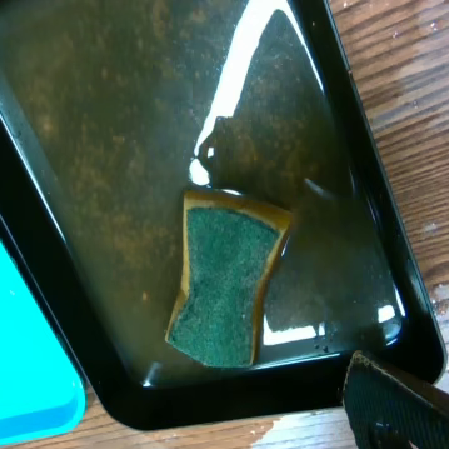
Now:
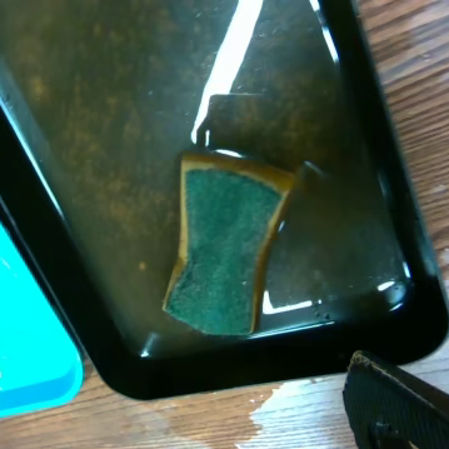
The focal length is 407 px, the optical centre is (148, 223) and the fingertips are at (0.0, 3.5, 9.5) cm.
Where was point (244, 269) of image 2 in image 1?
[243, 303]
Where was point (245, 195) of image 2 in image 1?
[244, 232]
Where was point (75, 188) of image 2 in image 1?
[81, 220]
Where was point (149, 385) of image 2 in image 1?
[150, 415]
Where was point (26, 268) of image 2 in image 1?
[31, 295]
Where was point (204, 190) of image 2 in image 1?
[205, 227]
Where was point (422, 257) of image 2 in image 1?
[415, 293]
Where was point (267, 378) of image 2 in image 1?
[267, 411]
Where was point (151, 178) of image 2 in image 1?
[154, 213]
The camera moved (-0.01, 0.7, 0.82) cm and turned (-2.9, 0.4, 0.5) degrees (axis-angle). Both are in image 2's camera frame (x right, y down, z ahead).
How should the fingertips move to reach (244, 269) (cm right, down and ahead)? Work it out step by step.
Same point in image 1: (243, 303)
Lens distortion: small
With the camera's turn undone = (243, 303) rotated by (2.9, -0.4, -0.5) degrees = (240, 281)
Parallax in y = 281 - 269 = 12 px
Pixels from centre = 281 - 223 = 58 px
Depth = (focal length * move down - pixels from centre * move ahead) / parallax = (407 * 0.7 - 58 * 0.82) / 12 = (284.9 - 47.56) / 12 = 237.34 / 12 = 19.8 cm
Right of the camera = (x - centre x) * depth / focal length = (244 - 148) * 19.8 / 407 = 4.7 cm
Down from the camera = (y - centre y) * depth / focal length = (269 - 223) * 19.8 / 407 = 2.2 cm
From the fingertips = (right, down, depth) - fingertips = (4.7, 2.2, 19.8) - (0.0, 3.5, 9.5) = (4.7, -1.3, 10.3) cm
If I closed now, would that point be between the fingertips? no
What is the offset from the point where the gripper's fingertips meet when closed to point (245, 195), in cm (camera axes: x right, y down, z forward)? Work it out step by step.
Same point in image 1: (244, 232)
Lens distortion: small
With the camera's turn undone = (244, 232) rotated by (2.9, -0.4, -0.5) degrees = (241, 211)
Parallax in y = 211 - 195 = 16 px
Pixels from centre = 211 - 223 = -12 px
Depth = (focal length * move down - pixels from centre * move ahead) / parallax = (407 * 0.7 - (-12) * 0.82) / 16 = (284.9 - (-9.84)) / 16 = 294.74 / 16 = 18.4 cm
Right of the camera = (x - centre x) * depth / focal length = (245 - 148) * 18.4 / 407 = 4.4 cm
Down from the camera = (y - centre y) * depth / focal length = (195 - 223) * 18.4 / 407 = -1.3 cm
From the fingertips = (right, down, depth) - fingertips = (4.4, -1.3, 18.4) - (0.0, 3.5, 9.5) = (4.4, -4.8, 8.9) cm
If I closed now, would that point be between the fingertips? no
